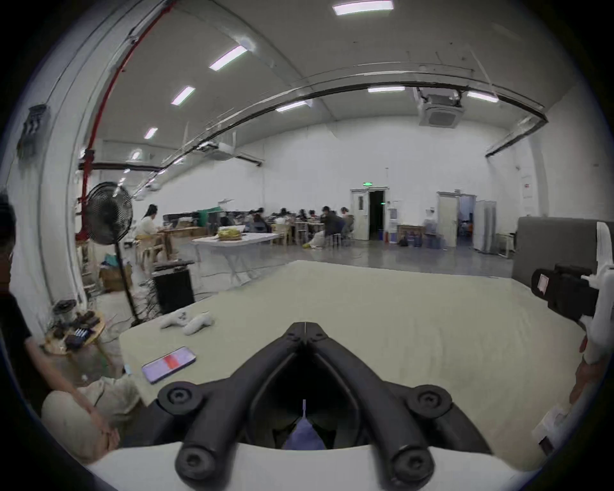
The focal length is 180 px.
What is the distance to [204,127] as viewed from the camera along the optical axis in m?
5.985

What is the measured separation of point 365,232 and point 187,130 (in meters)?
9.020

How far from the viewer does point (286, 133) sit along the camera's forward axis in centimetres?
781.7

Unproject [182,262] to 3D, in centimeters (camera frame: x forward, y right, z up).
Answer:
(161.3, -130.4, -17.3)

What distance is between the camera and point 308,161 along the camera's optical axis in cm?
763.8

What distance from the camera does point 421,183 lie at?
585.3cm

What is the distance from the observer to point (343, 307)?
759mm

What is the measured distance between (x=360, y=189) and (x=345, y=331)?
7.156 metres

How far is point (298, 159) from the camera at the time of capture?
7.815 m

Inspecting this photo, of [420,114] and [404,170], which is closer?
[420,114]

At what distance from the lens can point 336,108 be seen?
577.3 cm

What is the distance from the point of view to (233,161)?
917.6 centimetres

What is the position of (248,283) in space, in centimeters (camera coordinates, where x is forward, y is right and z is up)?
(104.6, -35.0, -22.3)

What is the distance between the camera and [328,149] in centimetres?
716.8

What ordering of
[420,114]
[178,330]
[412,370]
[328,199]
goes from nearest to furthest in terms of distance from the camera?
[412,370] → [178,330] → [420,114] → [328,199]

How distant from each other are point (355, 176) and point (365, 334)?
7.332 m

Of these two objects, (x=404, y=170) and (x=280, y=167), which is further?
(x=280, y=167)

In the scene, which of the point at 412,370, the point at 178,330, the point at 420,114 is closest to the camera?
the point at 412,370

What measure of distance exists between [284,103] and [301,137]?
14.562ft

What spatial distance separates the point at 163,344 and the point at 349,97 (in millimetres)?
7519

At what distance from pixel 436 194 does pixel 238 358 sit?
7.716 meters

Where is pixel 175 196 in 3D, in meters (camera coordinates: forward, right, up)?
(9.073, -8.116, 3.109)

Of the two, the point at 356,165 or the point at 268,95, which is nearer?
the point at 268,95
